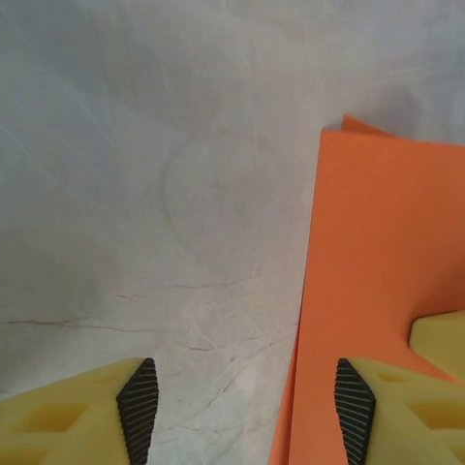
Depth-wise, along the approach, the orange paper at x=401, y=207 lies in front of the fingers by 8.5 centimeters.
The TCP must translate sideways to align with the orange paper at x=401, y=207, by 6.9 centimeters right.
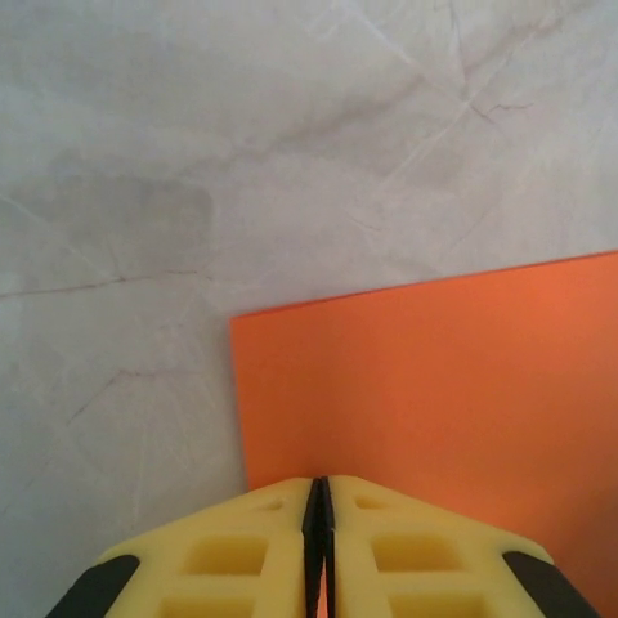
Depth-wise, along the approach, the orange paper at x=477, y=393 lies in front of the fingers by 1.7 centimeters.
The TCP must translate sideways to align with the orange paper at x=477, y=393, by 3.3 centimeters right.
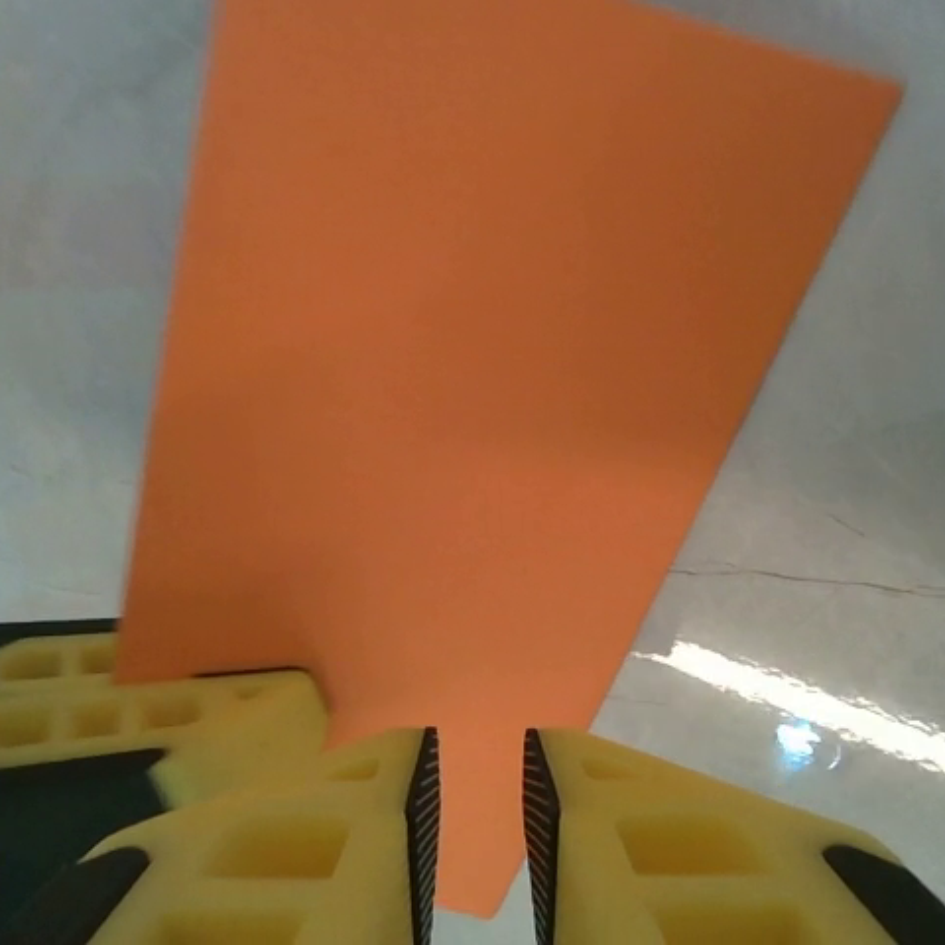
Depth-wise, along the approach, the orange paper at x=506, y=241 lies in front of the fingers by 5.6 centimeters.
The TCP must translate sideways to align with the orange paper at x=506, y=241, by 0.4 centimeters right.
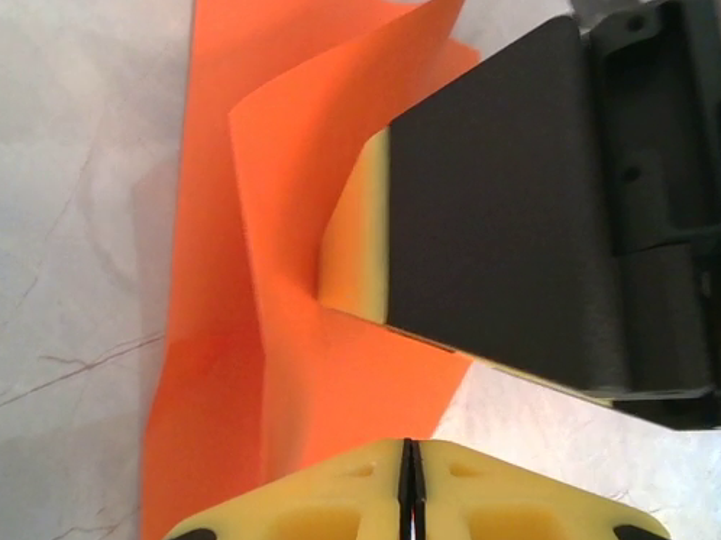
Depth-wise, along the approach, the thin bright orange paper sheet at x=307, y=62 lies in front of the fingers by 7.1 centimeters.
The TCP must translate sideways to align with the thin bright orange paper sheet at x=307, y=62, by 2.4 centimeters left.
